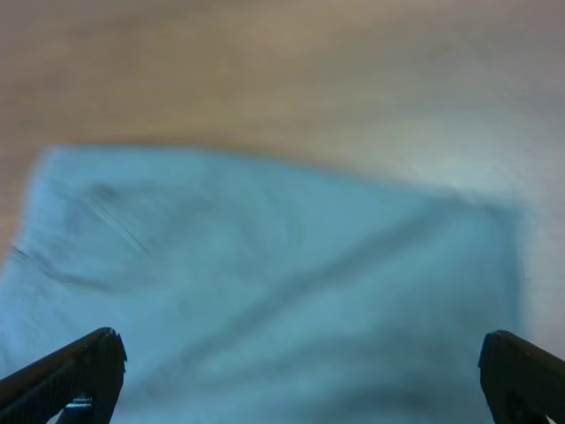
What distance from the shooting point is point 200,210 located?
1.308 ft

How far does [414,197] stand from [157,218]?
0.870 ft

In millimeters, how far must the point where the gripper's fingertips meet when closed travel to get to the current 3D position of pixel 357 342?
244

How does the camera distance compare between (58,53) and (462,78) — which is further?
(58,53)

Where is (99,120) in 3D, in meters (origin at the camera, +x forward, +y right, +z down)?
(0.476, -0.223, -0.111)

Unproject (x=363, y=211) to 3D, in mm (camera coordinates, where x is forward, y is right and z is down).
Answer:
(337, 72, 0)

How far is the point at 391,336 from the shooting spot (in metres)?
0.310

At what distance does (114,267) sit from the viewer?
16.76 inches

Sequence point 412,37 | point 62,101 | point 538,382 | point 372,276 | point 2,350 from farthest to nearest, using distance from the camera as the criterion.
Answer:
1. point 62,101
2. point 2,350
3. point 412,37
4. point 372,276
5. point 538,382

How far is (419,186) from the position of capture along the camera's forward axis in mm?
323

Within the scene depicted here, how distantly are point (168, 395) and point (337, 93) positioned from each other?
335 millimetres

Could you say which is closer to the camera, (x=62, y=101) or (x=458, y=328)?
(x=458, y=328)

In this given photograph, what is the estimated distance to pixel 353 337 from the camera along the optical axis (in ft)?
1.053

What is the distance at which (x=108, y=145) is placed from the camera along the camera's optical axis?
46.3 centimetres

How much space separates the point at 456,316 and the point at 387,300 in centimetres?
5.4

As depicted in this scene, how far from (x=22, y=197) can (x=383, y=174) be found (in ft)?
1.481

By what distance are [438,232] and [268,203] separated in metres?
0.157

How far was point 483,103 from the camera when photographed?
316 mm

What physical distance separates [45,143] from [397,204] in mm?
449

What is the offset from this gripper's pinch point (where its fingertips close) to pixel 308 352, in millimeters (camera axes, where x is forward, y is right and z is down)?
(238, 19, 88)

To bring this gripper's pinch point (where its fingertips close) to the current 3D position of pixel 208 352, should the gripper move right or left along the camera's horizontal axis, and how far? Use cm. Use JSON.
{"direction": "left", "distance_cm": 7.4}

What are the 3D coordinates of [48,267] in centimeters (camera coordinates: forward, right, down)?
(46.0, -27.4, 6.6)

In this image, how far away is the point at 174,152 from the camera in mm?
422

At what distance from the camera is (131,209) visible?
0.429 metres

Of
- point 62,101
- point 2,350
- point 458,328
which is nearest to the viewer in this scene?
point 458,328

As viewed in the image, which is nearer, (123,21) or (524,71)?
(524,71)

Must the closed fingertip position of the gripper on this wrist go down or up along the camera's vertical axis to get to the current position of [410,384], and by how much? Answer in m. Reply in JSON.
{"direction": "down", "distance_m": 0.103}
